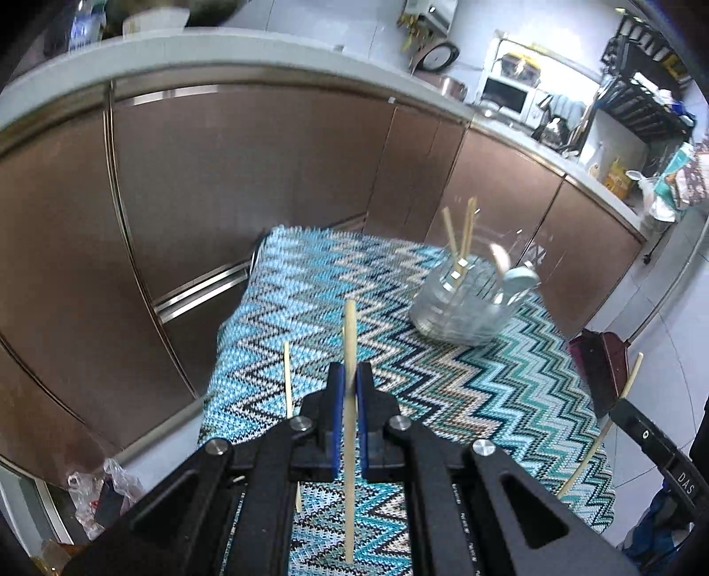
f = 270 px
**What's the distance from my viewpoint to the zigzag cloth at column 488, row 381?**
0.33 metres

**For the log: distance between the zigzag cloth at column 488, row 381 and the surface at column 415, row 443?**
0.32 metres

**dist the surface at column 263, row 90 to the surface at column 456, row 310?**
0.39 metres

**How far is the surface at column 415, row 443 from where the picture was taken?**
0.07 metres

